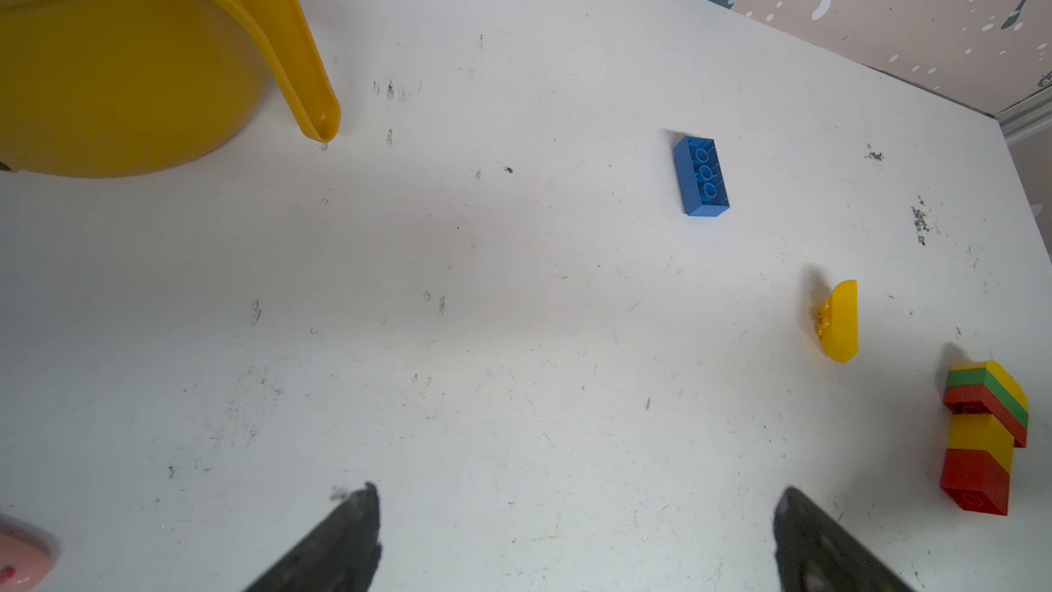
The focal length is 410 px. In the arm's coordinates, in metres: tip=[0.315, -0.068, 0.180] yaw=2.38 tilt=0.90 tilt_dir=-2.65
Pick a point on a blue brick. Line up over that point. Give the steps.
Blue brick: at (694, 154)
Where the gripper would land: (470, 470)
Offset right in the image ≈ 0.166 m
Offset up in the image ≈ 0.233 m
Image right, in the arm's axes = (cos(yaw), sin(yaw)) = (cos(2.38), sin(2.38)) = (-0.724, 0.690)
Image up, in the arm's axes = (-sin(yaw), cos(yaw)) = (-0.690, -0.724)
Move = offset right · image right + offset up · image up = 0.166 · (-0.724, 0.690) + 0.233 · (-0.690, -0.724) = (-0.281, -0.054) m
Target = tip + move = (0.315, -0.068) + (-0.281, -0.054) = (0.034, -0.122) m
Length of the move = √((-0.281)² + (-0.054)²) = 0.286 m
Lined up before the move (within 0.02 m)? 0.286 ≥ 0.02, so no
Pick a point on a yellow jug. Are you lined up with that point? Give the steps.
Yellow jug: at (146, 21)
Where the gripper would land: (470, 470)
Offset right in the image ≈ -0.153 m
Offset up in the image ≈ 0.157 m
Image right, in the arm's axes = (cos(yaw), sin(yaw)) = (cos(2.38), sin(2.38)) = (-0.724, 0.690)
Image up, in the arm's axes = (-sin(yaw), cos(yaw)) = (-0.690, -0.724)
Move = offset right · image right + offset up · image up = -0.153 · (-0.724, 0.690) + 0.157 · (-0.690, -0.724) = (0.002, -0.219) m
Target = tip + move = (0.315, -0.068) + (0.002, -0.219) = (0.317, -0.287) m
Length of the move = √(0.002² + (-0.219)²) = 0.219 m
Lined up (within 0.02 m)? 0.219 ≥ 0.02, so no
